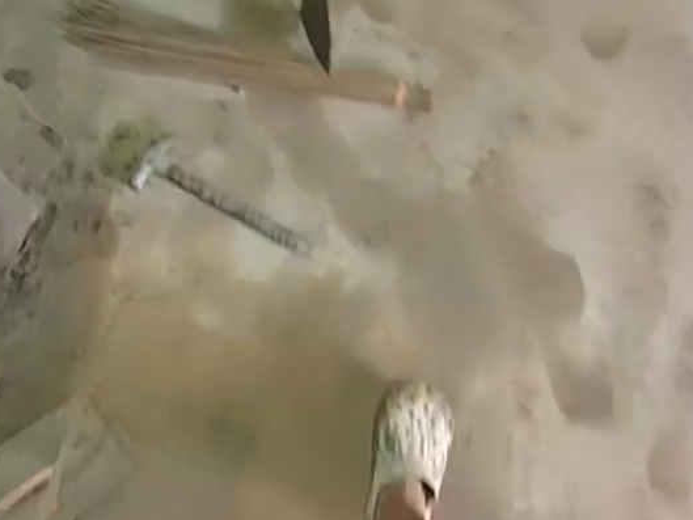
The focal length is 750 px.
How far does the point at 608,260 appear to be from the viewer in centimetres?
137.0

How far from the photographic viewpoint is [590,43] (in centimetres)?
151.0

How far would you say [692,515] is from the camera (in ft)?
4.223

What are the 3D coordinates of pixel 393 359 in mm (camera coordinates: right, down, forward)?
(75, 169, 1293)

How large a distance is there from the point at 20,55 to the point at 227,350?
2.171 ft

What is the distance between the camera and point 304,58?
1406mm

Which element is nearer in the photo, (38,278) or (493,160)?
(38,278)

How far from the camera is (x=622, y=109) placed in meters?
1.464

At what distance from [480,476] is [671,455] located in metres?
0.322

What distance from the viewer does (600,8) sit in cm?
150.7

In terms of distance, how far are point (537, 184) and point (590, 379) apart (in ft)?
1.167

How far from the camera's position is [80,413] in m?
1.216

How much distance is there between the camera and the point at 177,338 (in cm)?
127.6

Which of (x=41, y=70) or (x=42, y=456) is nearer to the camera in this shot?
(x=42, y=456)

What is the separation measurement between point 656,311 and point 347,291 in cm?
54.2

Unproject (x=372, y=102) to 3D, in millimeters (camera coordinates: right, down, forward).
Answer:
(44, -296, 1408)

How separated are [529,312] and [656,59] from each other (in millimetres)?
555

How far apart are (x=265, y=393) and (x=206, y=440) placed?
130 millimetres

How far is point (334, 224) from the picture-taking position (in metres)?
1.356

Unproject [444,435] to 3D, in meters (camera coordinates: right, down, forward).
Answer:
(0.149, 0.275, 1.202)

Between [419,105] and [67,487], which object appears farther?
[419,105]
